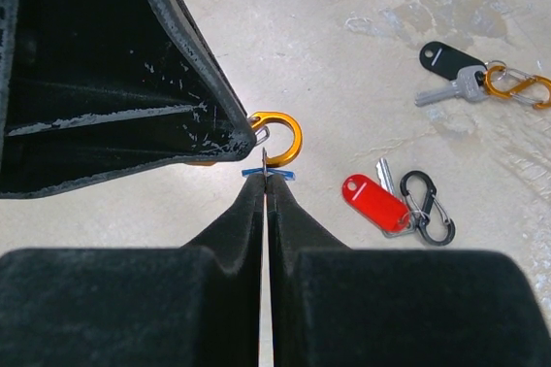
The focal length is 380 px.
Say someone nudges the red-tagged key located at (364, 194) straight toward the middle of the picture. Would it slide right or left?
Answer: left
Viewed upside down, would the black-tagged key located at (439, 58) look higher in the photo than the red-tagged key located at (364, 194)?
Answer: no
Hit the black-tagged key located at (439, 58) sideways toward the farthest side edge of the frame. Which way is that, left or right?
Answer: left
